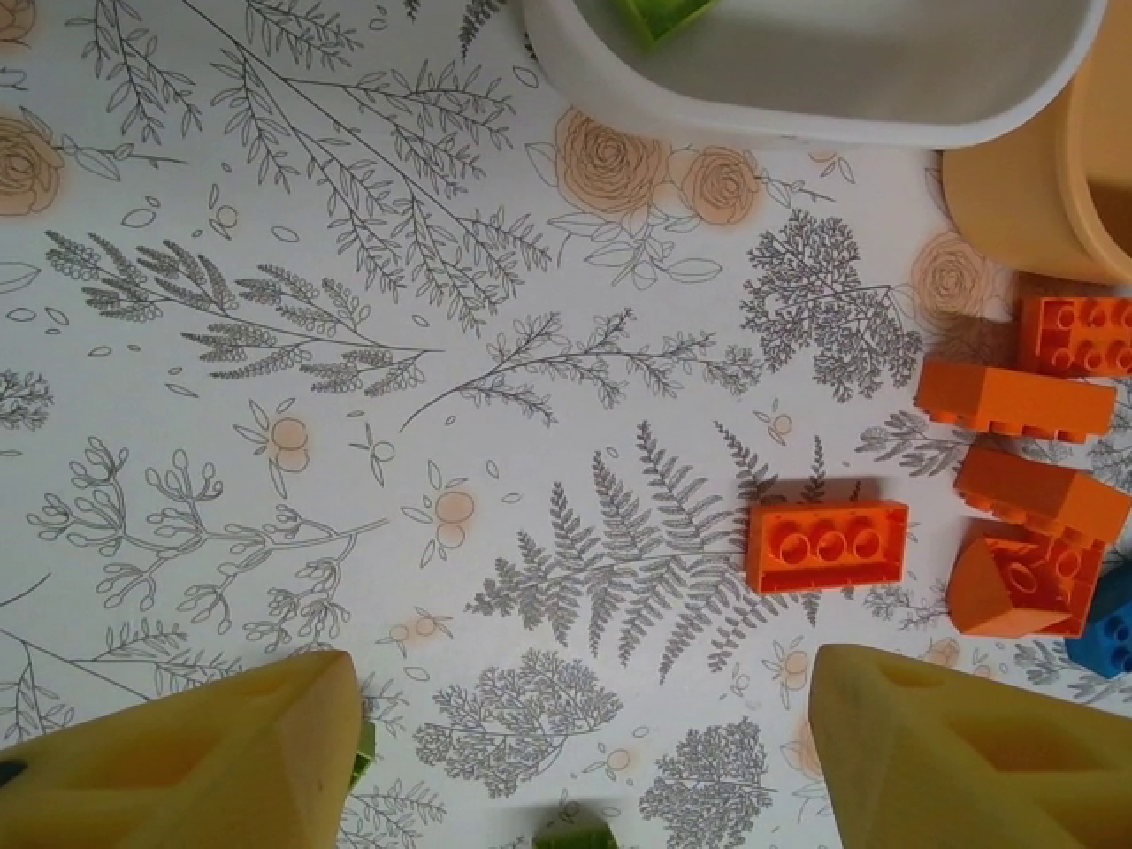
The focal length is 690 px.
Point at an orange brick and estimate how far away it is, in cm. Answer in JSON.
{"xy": [807, 547], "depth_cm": 25.9}
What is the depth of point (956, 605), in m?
0.290
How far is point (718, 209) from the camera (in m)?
0.242
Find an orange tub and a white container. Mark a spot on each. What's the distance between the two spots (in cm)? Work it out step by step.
Orange tub: pixel (1039, 195), depth ≈ 21.3 cm
White container: pixel (764, 71), depth ≈ 23.4 cm
Offset in the image plane ≈ 9.4 cm
Depth offset = 23.4 - 21.3 = 2.1 cm
Total distance = √(offset in the image plane² + depth offset²) = √(9.4² + 2.1²) = 9.6 cm
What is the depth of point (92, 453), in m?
0.204
